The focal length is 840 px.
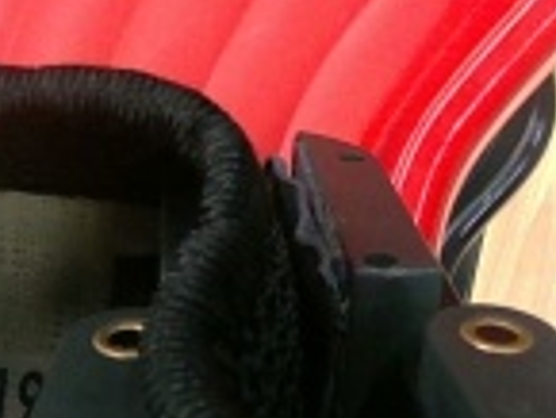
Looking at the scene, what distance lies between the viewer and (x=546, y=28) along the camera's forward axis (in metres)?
0.17

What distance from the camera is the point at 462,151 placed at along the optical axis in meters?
0.17

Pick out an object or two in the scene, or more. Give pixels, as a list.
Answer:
- padded collar [220, 239]

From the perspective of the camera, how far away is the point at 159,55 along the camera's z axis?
0.526 ft

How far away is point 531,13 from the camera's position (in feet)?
0.54

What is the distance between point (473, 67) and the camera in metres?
0.16

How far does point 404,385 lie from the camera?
90 millimetres

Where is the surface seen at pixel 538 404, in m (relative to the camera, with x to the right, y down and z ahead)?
(0.022, 0.016, 0.071)

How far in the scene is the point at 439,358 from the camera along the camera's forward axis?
7.8 cm

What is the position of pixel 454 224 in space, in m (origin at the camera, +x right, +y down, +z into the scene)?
(0.074, 0.007, 0.362)

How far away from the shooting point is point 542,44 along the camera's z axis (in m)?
0.17
